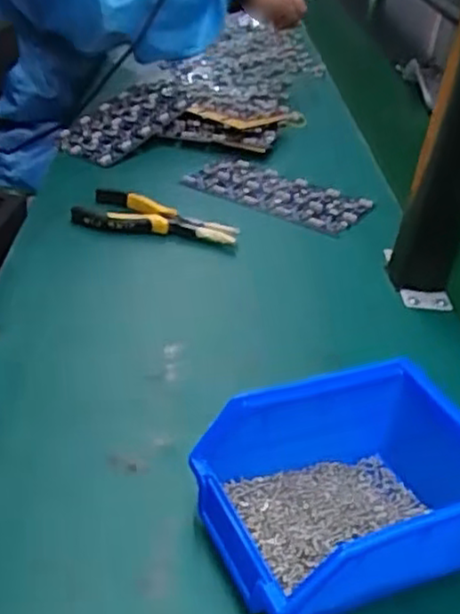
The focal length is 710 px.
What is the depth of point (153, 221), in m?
0.681
